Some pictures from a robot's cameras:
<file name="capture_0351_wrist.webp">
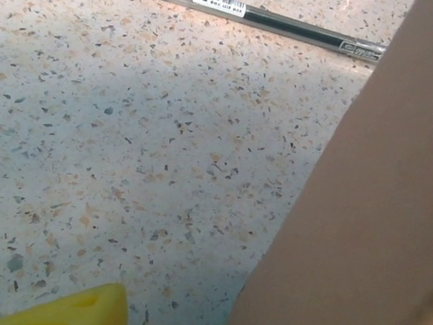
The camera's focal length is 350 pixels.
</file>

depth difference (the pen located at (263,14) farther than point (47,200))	6.8 centimeters
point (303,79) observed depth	17.5 centimeters
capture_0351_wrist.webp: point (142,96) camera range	14.1 centimeters
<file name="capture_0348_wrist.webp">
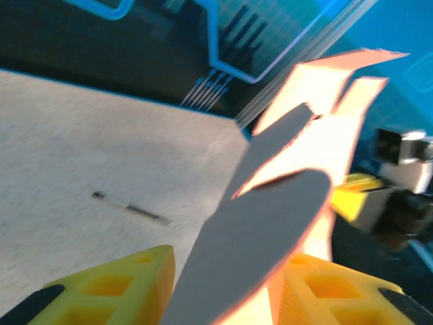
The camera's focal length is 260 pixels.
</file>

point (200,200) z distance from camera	54.5 centimeters
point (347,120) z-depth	25.4 centimeters
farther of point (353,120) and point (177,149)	Point (177,149)
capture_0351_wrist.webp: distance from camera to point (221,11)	17.4 centimeters
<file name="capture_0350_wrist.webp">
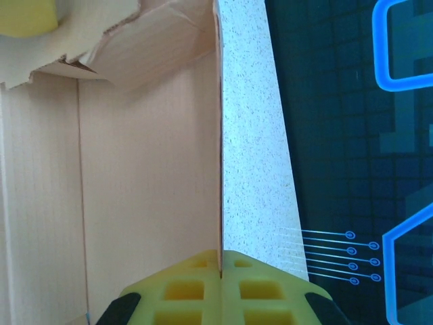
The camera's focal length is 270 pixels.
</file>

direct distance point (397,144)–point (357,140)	5.6 centimeters
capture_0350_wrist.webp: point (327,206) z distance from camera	50.7 centimeters
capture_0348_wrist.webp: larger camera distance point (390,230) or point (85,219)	Point (85,219)
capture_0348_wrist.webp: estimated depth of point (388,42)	68.2 centimeters
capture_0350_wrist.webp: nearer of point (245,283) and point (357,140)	Point (245,283)
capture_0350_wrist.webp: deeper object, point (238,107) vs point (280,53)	Point (280,53)
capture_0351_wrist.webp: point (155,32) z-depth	16.0 centimeters
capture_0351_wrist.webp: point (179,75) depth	15.2 centimeters
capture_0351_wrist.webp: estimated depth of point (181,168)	13.1 centimeters
